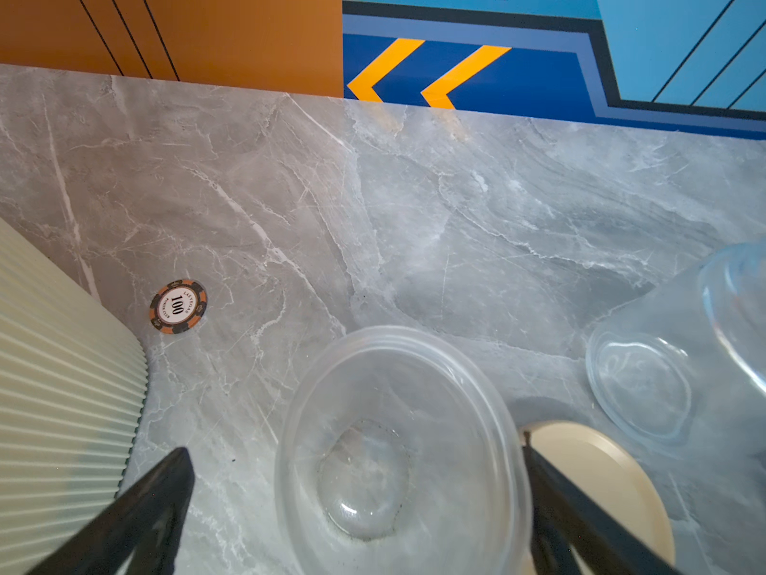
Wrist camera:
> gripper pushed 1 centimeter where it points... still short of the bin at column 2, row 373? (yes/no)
Yes.
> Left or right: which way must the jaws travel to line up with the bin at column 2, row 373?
Left.
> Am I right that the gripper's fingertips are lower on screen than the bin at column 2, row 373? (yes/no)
Yes.
